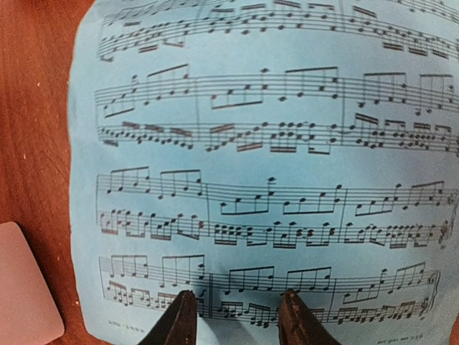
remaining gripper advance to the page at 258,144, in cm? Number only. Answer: 2.7
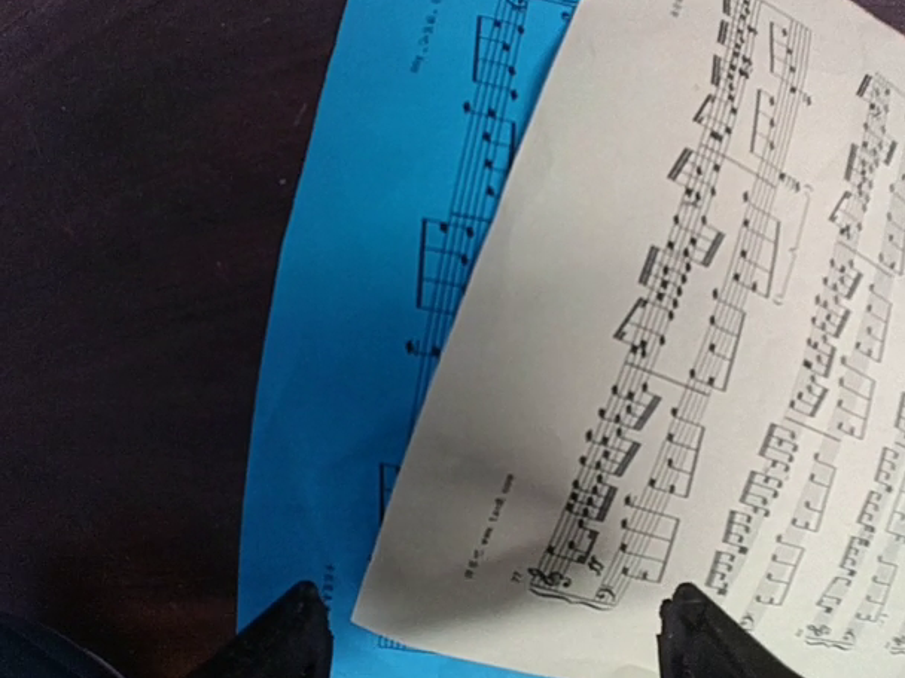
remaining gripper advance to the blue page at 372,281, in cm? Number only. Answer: 3.8
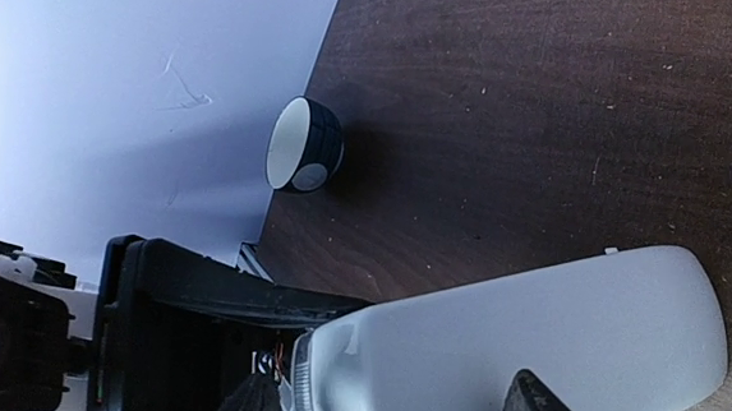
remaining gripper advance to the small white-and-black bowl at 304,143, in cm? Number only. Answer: 36.6
